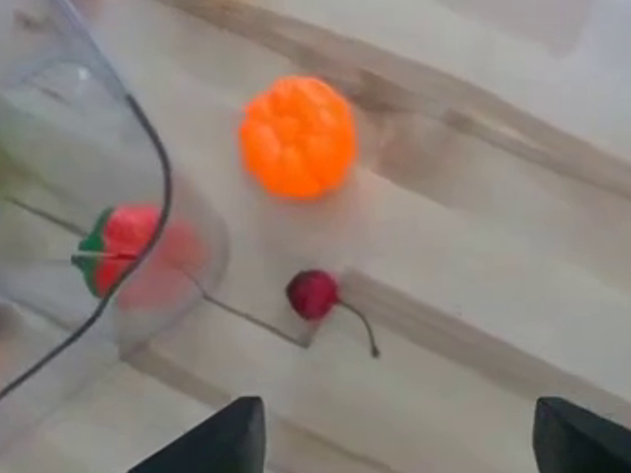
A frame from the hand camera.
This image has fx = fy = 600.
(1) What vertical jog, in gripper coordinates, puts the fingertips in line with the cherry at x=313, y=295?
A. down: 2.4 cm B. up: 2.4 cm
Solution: A
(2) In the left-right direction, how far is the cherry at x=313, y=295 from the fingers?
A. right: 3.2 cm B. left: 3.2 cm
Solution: B
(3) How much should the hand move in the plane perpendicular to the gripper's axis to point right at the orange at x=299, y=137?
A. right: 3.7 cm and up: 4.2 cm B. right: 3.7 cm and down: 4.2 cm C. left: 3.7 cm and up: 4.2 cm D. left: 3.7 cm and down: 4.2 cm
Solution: C
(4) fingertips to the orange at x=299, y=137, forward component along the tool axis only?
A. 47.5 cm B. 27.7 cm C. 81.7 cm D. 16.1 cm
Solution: D
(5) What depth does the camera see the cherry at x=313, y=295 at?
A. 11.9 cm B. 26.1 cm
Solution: B
